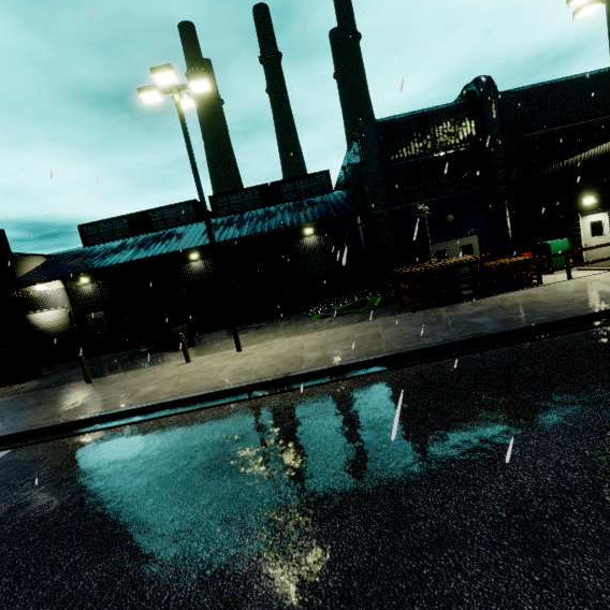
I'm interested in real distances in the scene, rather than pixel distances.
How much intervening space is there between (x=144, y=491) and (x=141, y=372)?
9.18 meters

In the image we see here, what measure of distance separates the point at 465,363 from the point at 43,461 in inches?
378

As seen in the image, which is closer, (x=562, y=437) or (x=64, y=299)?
(x=562, y=437)

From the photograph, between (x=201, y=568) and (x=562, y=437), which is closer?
(x=201, y=568)

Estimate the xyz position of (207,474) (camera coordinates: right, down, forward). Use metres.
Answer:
(-1.56, 2.72, 5.45)

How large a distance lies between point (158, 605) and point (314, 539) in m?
1.61

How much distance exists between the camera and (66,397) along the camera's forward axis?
11929 millimetres

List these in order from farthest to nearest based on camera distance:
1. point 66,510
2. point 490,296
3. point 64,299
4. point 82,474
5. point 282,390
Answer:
point 64,299 → point 490,296 → point 282,390 → point 82,474 → point 66,510

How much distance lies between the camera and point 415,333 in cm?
1041

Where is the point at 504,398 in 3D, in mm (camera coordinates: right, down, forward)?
(3409, 1616, 5795)

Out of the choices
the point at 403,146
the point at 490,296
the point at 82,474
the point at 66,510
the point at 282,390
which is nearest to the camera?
the point at 66,510

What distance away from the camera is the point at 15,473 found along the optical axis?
7134 mm

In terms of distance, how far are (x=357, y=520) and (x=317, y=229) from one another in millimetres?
25613

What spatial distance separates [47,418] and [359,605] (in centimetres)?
1050

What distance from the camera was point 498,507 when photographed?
3.54 m

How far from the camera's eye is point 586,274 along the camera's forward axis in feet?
48.2

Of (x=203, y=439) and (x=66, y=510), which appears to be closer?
(x=66, y=510)

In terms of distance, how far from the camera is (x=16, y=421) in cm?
1021

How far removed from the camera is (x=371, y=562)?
322 cm

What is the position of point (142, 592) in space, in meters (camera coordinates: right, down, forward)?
(-1.67, 2.95, 3.45)

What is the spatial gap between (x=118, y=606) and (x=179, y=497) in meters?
1.63

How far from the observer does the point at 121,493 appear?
5434 mm

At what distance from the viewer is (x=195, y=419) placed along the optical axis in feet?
26.1
